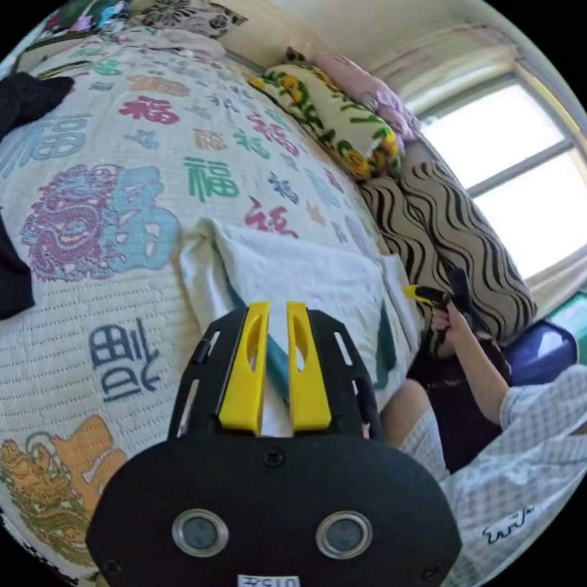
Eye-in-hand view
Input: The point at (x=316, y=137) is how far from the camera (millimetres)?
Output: 939mm
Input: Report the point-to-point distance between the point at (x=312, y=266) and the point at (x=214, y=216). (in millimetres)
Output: 186mm
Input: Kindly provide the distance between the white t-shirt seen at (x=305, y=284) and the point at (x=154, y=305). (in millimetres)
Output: 226mm
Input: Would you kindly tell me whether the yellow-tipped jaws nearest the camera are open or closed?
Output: The jaws are open, with a gap between the yellow tips.
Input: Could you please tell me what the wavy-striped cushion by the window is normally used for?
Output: It is normally used for resting or leaning on comfortably.
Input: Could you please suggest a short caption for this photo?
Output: Gripper over a bed with laundry
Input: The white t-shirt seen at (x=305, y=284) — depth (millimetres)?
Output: 335mm
